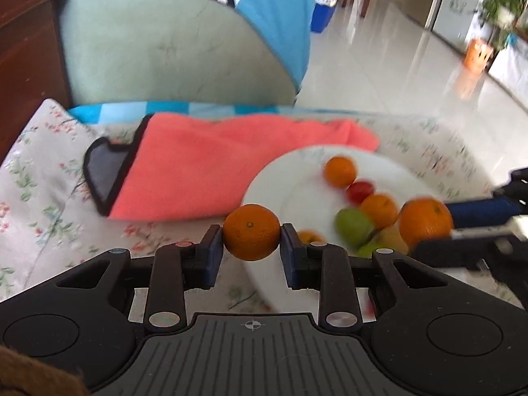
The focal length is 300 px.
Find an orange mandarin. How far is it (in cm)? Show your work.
Position in the image: (252, 231)
Opposite edges: (251, 203), (251, 261)
Span in the image = 261 − 203 = 58 px
Physical span ≈ 2.9 cm
Distance from the camera = focal length × physical span ÷ span in the image = 300 × 2.9 ÷ 58 = 15.0 cm
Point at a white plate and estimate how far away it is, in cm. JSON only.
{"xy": [274, 182], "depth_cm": 26.1}
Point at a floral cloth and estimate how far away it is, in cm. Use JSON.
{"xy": [31, 186], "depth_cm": 21.3}
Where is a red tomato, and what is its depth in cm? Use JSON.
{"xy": [360, 190], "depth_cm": 25.5}
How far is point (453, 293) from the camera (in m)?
0.061
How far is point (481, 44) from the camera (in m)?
1.710
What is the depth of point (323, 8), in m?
1.563
